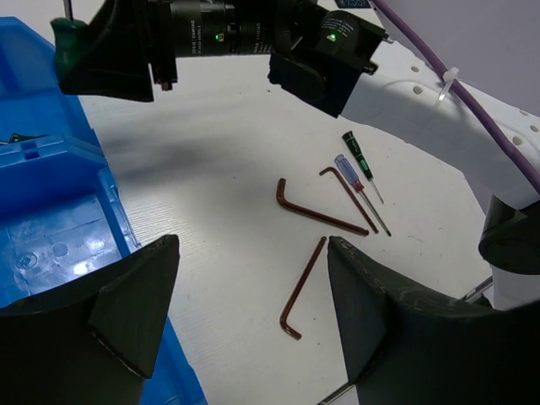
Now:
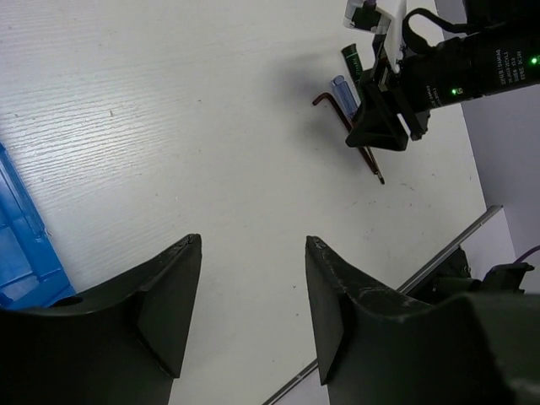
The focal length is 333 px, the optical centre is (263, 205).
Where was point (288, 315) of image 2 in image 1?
[310, 345]
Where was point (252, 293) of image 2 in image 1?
[278, 322]
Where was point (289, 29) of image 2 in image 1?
[297, 127]
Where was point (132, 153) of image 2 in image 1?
[187, 214]
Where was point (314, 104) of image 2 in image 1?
[320, 174]
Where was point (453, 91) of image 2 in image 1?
moved
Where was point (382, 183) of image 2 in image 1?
[389, 235]
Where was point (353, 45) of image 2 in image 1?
[350, 131]
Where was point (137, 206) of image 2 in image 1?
[190, 250]
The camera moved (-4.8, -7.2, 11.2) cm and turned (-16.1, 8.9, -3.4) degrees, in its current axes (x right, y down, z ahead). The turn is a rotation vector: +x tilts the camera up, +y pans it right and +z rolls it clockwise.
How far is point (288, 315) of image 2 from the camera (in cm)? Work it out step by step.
Same point in image 1: (310, 345)
Lens distortion: small
Corrected for the turn = (310, 345) rotated by (16.1, -8.9, 3.4) degrees = (251, 244)
Shift in y = 244 − 315 = -71 px
Pixels from centre = 244 − 205 = 39 px
Depth = (focal length × move down − pixels from centre × move ahead) ÷ shift = (333 × (-7.2) − 39 × 11.2) ÷ (-71) = (-2397.6 − 436.8) ÷ (-71) = -2834.4 ÷ (-71) = 39.9 cm
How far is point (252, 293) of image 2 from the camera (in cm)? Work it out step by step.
Same point in image 1: (278, 322)
Lens distortion: small
Corrected for the turn = (278, 322) rotated by (16.1, -8.9, 3.4) degrees = (222, 223)
Shift in y = 223 − 293 = -70 px
Pixels from centre = 223 − 205 = 18 px
Depth = (focal length × move down − pixels from centre × move ahead) ÷ shift = (333 × (-7.2) − 18 × 11.2) ÷ (-70) = (-2397.6 − 201.6) ÷ (-70) = -2599.2 ÷ (-70) = 37.1 cm
